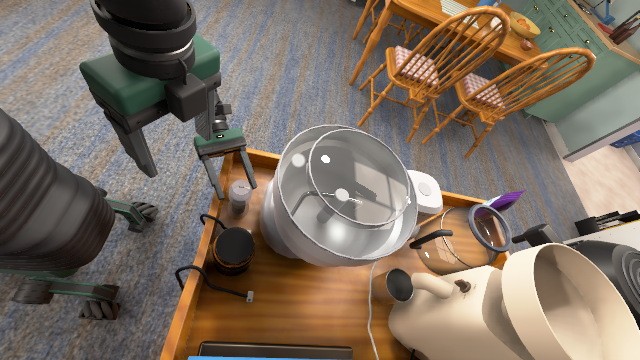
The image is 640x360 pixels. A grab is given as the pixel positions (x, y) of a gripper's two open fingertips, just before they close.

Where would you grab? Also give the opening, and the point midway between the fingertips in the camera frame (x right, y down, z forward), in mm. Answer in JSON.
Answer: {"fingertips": [[211, 248], [254, 252]], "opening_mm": 90, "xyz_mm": [-187, 152, 564]}

